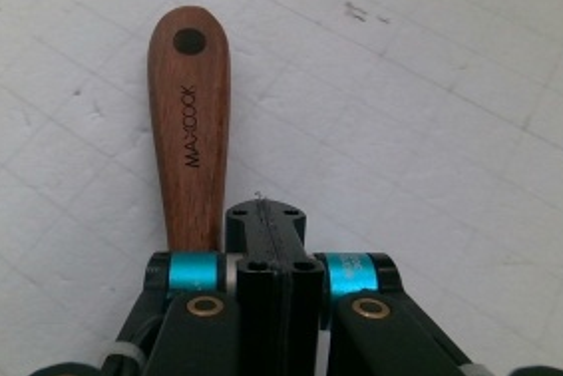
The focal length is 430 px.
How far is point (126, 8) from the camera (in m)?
0.144
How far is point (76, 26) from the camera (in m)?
0.141
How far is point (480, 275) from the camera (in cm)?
11.2
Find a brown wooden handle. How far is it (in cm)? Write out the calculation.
Pixel: (187, 48)
Edges: (154, 128), (227, 128)
Apparent size = 227 - 154 = 73 px
Physical size: about 1.8 cm
Distance from the camera = focal length * physical size / apparent size = 430 * 1.8 / 73 = 10.6 cm
